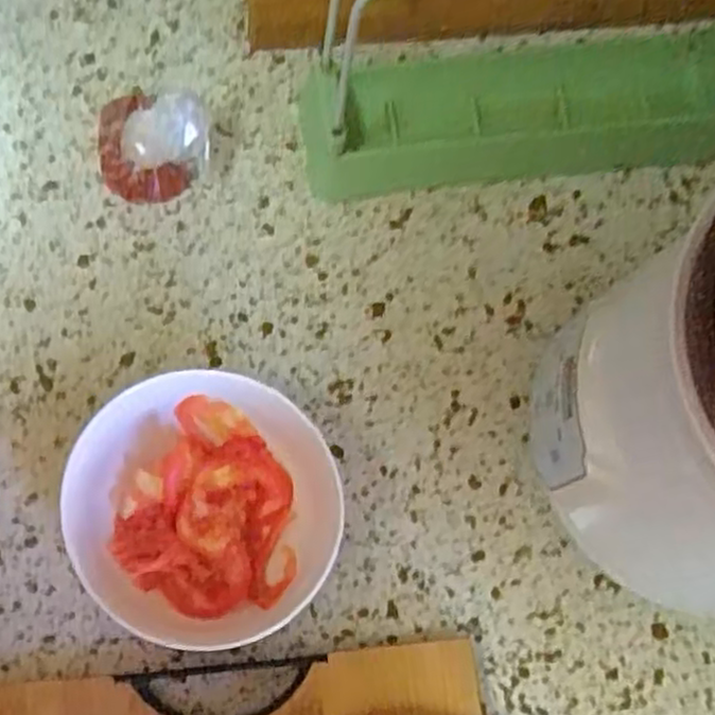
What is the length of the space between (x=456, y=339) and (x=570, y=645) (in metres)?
0.205

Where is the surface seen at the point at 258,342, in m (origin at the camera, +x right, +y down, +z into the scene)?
(-0.066, -0.007, 0.530)

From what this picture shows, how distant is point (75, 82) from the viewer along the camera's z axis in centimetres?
58.4

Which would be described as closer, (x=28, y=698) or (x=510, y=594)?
(x=28, y=698)

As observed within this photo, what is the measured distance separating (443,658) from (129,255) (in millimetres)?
325

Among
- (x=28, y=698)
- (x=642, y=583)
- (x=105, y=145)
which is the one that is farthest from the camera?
(x=105, y=145)

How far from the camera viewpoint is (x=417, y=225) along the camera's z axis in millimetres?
574

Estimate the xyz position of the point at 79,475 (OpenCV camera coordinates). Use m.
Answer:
(-0.156, 0.066, 0.432)

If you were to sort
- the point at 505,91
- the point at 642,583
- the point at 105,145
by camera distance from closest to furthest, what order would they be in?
the point at 642,583
the point at 105,145
the point at 505,91

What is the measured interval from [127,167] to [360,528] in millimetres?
274

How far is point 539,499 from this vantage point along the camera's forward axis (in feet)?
1.696

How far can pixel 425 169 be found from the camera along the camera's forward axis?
1.866 feet

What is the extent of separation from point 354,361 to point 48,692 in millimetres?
278

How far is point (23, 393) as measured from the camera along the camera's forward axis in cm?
49.9

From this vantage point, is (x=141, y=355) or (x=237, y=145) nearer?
(x=141, y=355)

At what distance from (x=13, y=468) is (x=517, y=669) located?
33.7 centimetres

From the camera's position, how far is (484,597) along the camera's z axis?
493 millimetres

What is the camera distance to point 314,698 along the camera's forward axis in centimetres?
43.1

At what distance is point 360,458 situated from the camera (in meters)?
0.509

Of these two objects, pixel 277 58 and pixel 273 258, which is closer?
pixel 273 258

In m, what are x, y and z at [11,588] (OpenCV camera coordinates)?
(-0.212, 0.140, 0.456)

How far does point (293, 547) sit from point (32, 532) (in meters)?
0.163

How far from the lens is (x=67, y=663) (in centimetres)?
44.2
